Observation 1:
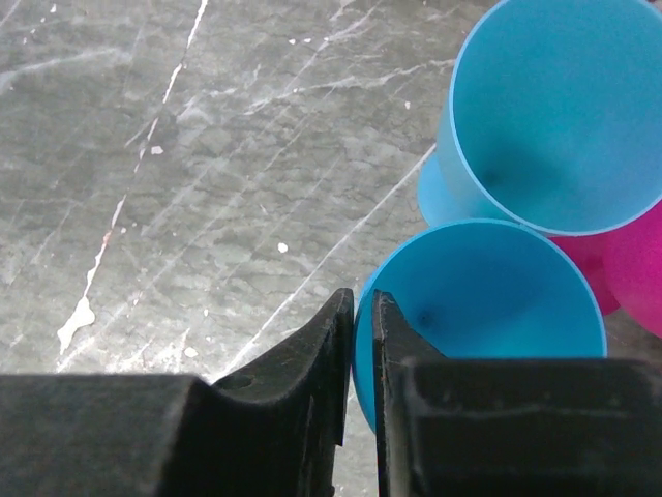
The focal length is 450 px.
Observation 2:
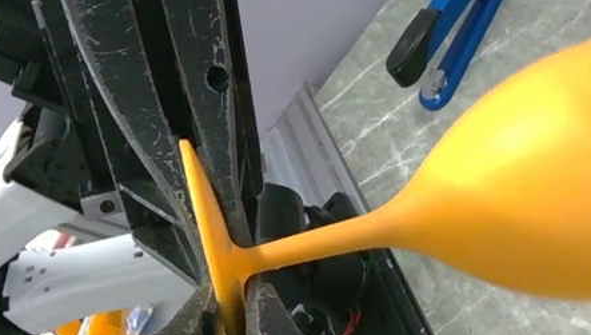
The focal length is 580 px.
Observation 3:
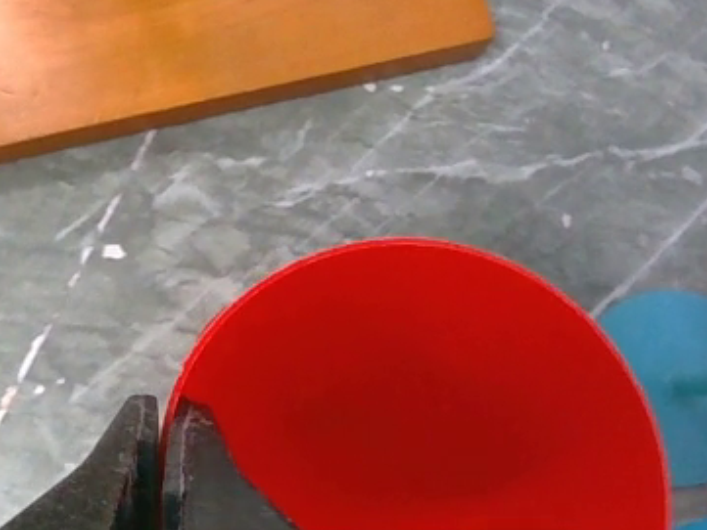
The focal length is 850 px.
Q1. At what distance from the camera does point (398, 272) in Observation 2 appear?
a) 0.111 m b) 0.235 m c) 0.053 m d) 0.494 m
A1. d

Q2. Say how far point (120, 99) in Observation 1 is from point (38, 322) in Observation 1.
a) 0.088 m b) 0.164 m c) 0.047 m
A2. b

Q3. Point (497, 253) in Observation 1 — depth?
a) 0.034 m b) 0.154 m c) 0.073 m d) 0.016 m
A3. b

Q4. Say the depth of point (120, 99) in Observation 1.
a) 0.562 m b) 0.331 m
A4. b

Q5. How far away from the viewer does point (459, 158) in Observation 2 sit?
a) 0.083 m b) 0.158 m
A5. b

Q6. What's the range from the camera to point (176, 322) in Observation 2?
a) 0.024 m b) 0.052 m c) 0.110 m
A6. c

